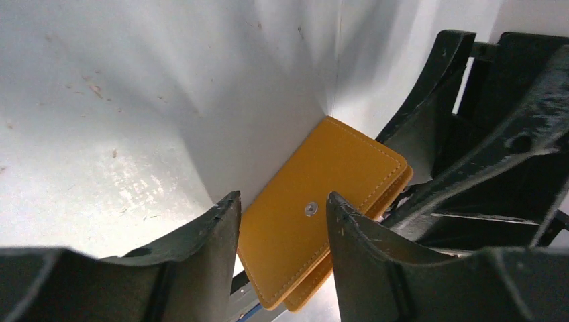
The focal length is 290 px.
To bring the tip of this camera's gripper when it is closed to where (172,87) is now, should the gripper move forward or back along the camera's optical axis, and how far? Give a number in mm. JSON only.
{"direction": "back", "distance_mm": 24}

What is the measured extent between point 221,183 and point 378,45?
5.56 inches

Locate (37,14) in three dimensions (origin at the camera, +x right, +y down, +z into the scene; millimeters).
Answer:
(-76, -45, 88)

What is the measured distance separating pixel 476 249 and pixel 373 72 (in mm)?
133

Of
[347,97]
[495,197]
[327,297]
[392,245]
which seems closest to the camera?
[392,245]

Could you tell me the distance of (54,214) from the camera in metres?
0.123

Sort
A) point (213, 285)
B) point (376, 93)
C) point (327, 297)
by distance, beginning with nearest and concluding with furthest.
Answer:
point (213, 285) → point (376, 93) → point (327, 297)

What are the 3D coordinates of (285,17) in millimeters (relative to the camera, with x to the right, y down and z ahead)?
(-1, -71, 141)

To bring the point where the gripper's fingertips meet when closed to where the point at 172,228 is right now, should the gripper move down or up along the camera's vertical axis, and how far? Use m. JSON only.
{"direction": "down", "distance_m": 0.021}

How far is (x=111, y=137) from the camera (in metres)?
0.121

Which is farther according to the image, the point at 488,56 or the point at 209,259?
the point at 488,56

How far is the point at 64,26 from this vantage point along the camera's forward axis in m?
0.093

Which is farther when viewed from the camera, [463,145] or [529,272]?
[463,145]

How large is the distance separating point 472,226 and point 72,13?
0.641ft

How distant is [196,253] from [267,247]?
101mm

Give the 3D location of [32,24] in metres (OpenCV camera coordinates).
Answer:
(-0.078, -0.042, 0.088)

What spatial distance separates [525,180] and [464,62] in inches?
2.91

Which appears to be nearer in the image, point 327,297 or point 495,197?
point 495,197

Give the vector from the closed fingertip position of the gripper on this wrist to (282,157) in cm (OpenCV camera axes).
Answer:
(-0.1, -2.2, 5.0)

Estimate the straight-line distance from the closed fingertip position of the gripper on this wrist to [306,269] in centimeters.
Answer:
4.3

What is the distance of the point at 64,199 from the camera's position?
0.122 meters

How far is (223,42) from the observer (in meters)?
0.129

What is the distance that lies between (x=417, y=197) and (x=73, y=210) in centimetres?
15.9

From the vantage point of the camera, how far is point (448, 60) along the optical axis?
166 mm

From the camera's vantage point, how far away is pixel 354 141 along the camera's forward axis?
0.180 m

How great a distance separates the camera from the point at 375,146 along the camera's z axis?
170 millimetres

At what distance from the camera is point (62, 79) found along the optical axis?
0.100 meters
